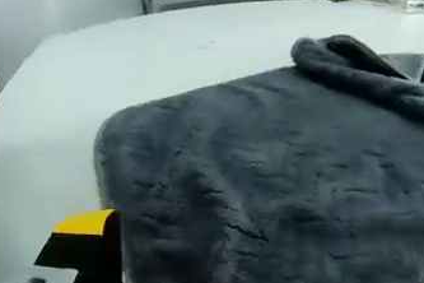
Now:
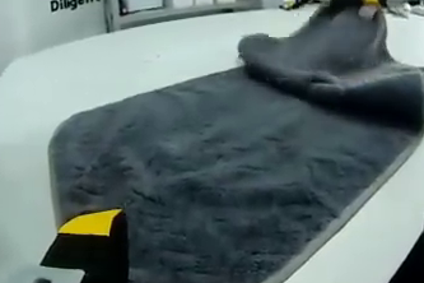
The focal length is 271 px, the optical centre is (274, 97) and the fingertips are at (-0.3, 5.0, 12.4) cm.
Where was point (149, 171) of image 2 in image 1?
[236, 192]
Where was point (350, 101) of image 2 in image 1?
out of view
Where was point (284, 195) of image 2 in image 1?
[403, 224]
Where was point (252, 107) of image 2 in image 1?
[341, 114]
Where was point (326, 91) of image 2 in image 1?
[419, 104]
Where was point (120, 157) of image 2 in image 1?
[195, 171]
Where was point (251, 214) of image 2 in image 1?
[370, 247]
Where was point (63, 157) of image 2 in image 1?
[114, 165]
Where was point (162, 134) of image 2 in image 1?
[244, 142]
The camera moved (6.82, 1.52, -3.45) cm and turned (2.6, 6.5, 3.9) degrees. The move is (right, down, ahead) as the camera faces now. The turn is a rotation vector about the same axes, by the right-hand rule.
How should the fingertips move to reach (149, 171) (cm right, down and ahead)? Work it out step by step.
Match in image 1: (236, 192)
Lens distortion: too large to triangulate
Depth ≈ 21.5 cm
Right of the camera ≈ -11.1 cm
Down from the camera ≈ 6.5 cm
Offset = (right, down, depth) - fingertips = (-11.1, 6.5, 21.5) - (-0.3, 5.0, 12.4) = (-10.8, 1.5, 9.1) cm
Between the fingers? no
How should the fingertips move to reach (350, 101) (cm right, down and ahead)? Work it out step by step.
Match in image 1: out of view, so can't triangulate
Depth ≈ 32.8 cm
Right of the camera ≈ 9.5 cm
Down from the camera ≈ 0.5 cm
Offset = (right, down, depth) - fingertips = (9.5, 0.5, 32.8) - (-0.3, 5.0, 12.4) = (9.8, -4.5, 20.4) cm
Between the fingers? no
